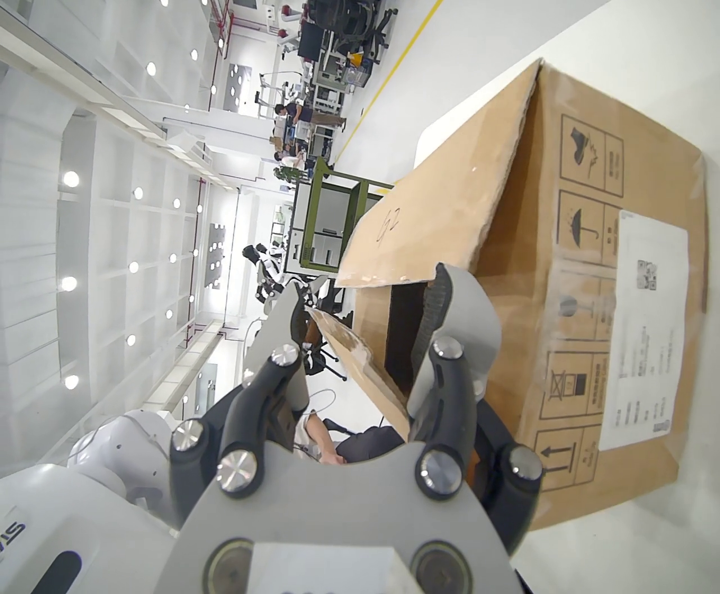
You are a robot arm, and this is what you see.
**Question:** Pixel <248, 221> or pixel <88, 535>, farther from camera?
**Answer:** Of pixel <248, 221> and pixel <88, 535>, the one sitting further away is pixel <248, 221>.

**Question:** I want to know how far pixel <96, 450> is from pixel <316, 202>. A rough figure will do.
**Answer:** From pixel <96, 450> to pixel <316, 202> it is 5 feet.

**Question:** which of pixel <84, 135> and pixel <417, 106> does the camera see from farther away
**Answer:** Ranking pixel <84, 135> and pixel <417, 106> by depth, the farther comes out as pixel <84, 135>.

**Question:** What is the distance between the camera and pixel <316, 202>? A rough figure will do.
**Answer:** Pixel <316, 202> lies at roughly 6 feet from the camera.

**Question:** Which sits further from the lens, pixel <96, 450> or pixel <437, 57>?
**Answer:** Looking at pixel <437, 57> and pixel <96, 450>, the one further back is pixel <437, 57>.

**Question:** How far is pixel <437, 57> from pixel <417, 106>? A rough figure will do.
**Answer:** Measured in 3D, the distance from pixel <437, 57> to pixel <417, 106> is 1 foot.

